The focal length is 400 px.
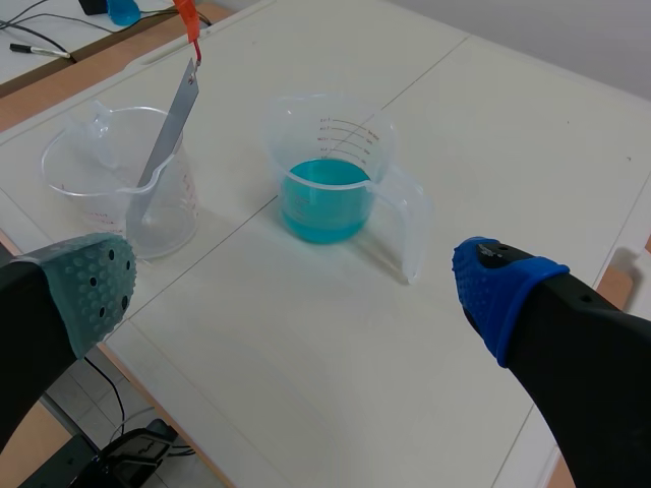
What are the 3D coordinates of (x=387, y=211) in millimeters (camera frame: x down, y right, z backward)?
(-26, 50, -357)

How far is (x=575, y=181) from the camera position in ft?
1.260

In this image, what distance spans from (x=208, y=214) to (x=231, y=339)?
12.0 cm

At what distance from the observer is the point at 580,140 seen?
41.5 cm

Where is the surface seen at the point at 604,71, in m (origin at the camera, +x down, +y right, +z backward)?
(-0.249, 0.401, -0.575)

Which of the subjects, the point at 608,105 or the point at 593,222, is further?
the point at 608,105

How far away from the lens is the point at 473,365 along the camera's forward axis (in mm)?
284

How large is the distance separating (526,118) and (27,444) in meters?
0.656

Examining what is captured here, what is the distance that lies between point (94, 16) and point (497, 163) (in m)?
0.991

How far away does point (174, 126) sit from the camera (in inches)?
10.30

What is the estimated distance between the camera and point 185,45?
51.5cm

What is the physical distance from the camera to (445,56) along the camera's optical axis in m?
0.498

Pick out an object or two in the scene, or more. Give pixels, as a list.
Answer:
- blue beaker [329,168]

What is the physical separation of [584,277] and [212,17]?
0.973 meters

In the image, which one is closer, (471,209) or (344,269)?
(344,269)

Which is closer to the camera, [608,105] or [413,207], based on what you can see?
[413,207]

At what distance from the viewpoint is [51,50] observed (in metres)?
0.831

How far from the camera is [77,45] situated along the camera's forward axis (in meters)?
0.846
